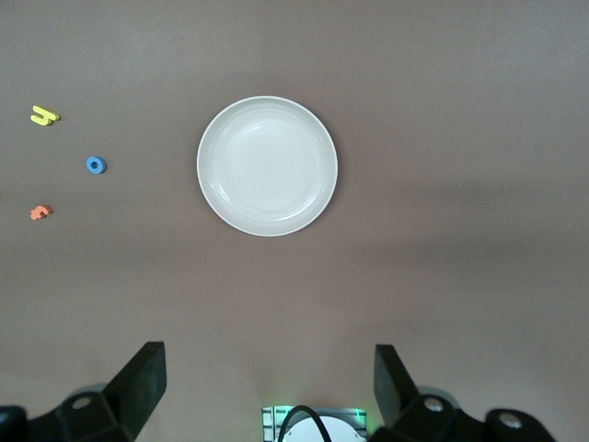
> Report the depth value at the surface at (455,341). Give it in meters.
0.601m
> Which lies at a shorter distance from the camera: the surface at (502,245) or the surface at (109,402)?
The surface at (109,402)
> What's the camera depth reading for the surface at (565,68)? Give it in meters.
0.462m
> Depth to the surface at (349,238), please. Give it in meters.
0.552m
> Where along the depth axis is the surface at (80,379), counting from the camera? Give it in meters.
0.670m
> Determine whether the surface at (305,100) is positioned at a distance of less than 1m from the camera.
Yes
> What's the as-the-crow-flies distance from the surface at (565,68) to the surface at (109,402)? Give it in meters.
0.598m
